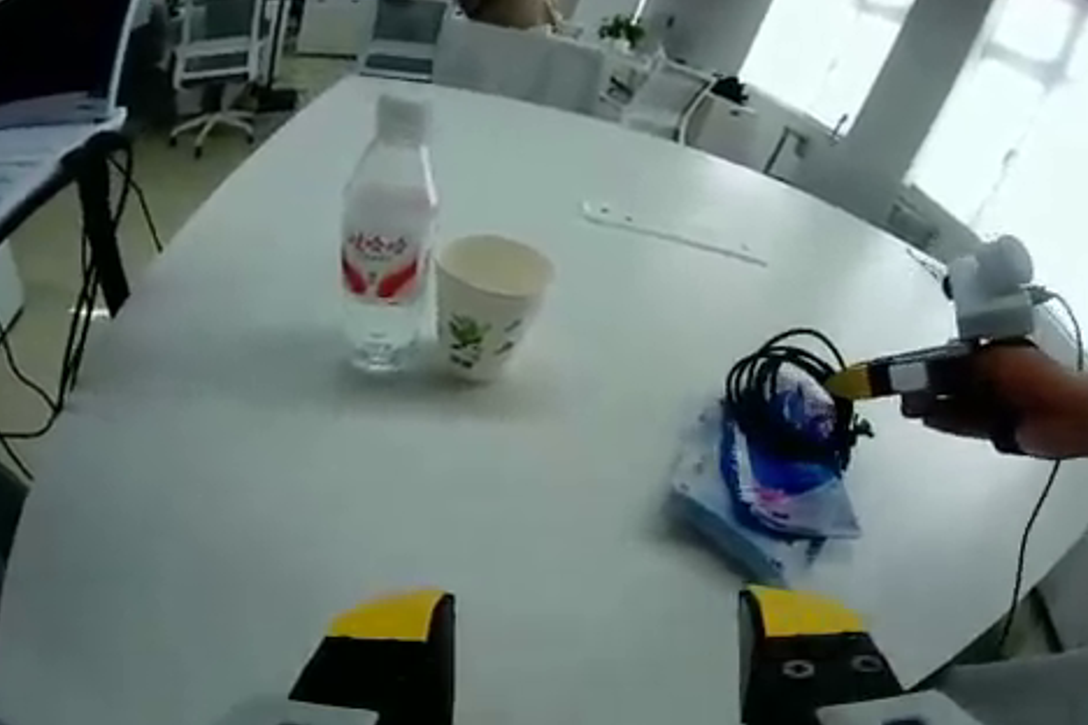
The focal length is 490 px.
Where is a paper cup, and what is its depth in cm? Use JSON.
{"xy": [494, 303], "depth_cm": 27.5}
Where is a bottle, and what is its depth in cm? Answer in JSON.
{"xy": [389, 189], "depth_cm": 22.0}
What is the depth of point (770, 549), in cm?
28.8
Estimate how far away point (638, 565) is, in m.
0.265
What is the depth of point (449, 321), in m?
0.292
